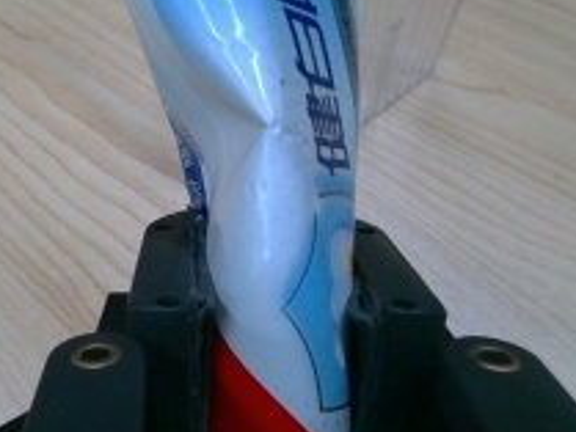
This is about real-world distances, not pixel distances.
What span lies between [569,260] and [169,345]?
0.586 feet

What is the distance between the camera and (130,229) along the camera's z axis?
220 millimetres

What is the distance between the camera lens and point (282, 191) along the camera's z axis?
0.077m

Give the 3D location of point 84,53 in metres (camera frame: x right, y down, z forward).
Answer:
(-0.092, -0.073, 0.263)

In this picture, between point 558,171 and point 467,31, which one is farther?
point 467,31

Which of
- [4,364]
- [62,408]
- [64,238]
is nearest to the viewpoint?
[62,408]

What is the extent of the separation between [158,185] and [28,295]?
0.209ft

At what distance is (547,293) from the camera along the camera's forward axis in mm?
210

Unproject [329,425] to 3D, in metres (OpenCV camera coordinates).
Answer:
(0.005, 0.028, 0.080)

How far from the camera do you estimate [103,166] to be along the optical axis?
23.4 centimetres

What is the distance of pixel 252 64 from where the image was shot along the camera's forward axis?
0.250ft

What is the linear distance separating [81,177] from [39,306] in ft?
0.181

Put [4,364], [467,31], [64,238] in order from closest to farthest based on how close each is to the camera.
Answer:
[4,364] → [64,238] → [467,31]

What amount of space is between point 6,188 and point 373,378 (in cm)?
19.7

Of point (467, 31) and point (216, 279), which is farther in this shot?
point (467, 31)

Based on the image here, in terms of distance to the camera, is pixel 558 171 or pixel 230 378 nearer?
pixel 230 378

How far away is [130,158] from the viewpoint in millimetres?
236

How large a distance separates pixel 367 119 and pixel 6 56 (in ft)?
0.539

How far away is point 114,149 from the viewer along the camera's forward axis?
23.8cm

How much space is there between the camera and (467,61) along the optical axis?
0.851 feet

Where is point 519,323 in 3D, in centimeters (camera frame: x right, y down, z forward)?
(7.5, 3.5, 20.5)

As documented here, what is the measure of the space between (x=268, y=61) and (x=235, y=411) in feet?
0.151

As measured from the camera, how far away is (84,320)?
0.203 m
